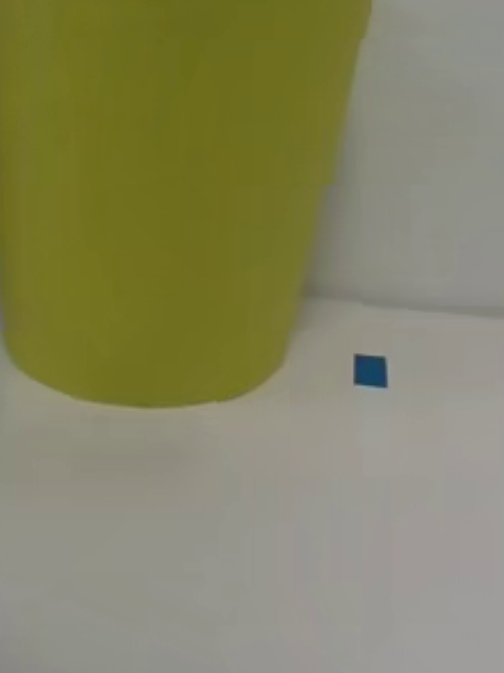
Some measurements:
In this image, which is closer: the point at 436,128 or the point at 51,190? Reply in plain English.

I'd say the point at 51,190.

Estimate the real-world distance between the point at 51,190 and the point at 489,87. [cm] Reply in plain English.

I get 28.9 centimeters.

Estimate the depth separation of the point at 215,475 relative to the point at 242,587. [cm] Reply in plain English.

6.5 centimeters, approximately.

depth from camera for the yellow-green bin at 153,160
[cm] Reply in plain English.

Estimated at 38.8 centimeters.

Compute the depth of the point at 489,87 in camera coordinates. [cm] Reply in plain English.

Roughly 54.4 centimeters.

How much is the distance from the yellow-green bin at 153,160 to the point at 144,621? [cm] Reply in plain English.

Close to 18.9 centimeters.

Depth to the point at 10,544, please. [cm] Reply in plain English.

Around 34.6 centimeters.

